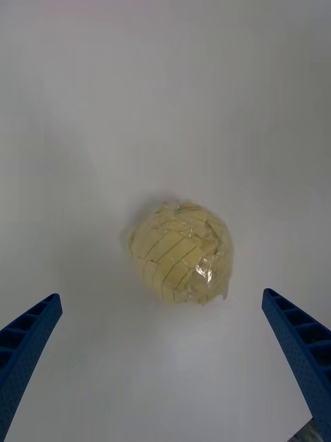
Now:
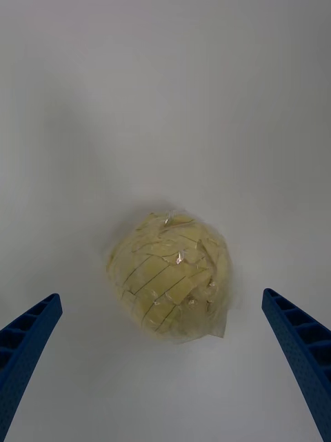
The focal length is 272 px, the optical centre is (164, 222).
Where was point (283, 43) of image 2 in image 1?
[269, 64]
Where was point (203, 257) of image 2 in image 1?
[210, 233]
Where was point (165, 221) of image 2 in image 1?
[178, 206]
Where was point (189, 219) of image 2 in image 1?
[197, 205]
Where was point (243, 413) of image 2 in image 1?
[241, 374]
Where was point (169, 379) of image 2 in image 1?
[179, 345]
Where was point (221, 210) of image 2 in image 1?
[220, 201]
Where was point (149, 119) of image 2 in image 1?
[159, 125]
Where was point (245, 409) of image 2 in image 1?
[242, 371]
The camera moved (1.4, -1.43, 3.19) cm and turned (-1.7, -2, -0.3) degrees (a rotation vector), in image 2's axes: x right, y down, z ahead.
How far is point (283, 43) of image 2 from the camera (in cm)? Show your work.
In image 1: (269, 64)
Lens distortion: small
Without the rotation = (269, 64) rotated by (1.7, 2, 0.3) degrees = (283, 51)
Shift in y = 51 - 43 = 8 px, too small to triangulate
Estimated depth ≈ 19.7 cm
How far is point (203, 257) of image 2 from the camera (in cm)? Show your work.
In image 1: (210, 233)
Lens distortion: small
Without the rotation = (210, 233) rotated by (1.7, 2, 0.3) degrees = (220, 225)
Shift in y = 225 - 257 = -32 px
Pixels from centre = 225 - 222 = 3 px
Depth = (focal length × move down - pixels from centre × move ahead) / shift = (272 × (-1.43) - 3 × 3.19) / (-32) = (-388.96 - 9.57) / (-32) = -398.53 / (-32) = 12.5 cm
